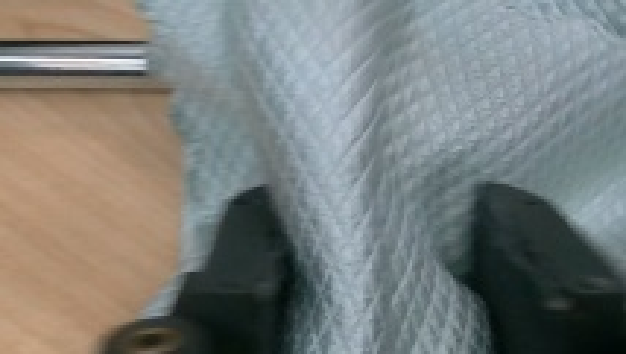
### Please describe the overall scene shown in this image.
A pale blue-grey cloth with a textured surface fills much of the view and hangs or bunches between two black gripper fingers. To the left, a shiny metal bar is visible against a light wood-coloured surface.

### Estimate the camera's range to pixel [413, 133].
approx. 9.2 cm

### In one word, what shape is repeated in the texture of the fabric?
Diamonds

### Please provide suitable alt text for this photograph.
A textured, pale cloth lies between two black gripper fingers above a wooden surface.

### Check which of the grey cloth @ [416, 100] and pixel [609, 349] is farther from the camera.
the grey cloth @ [416, 100]

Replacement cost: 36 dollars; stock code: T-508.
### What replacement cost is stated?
36 dollars

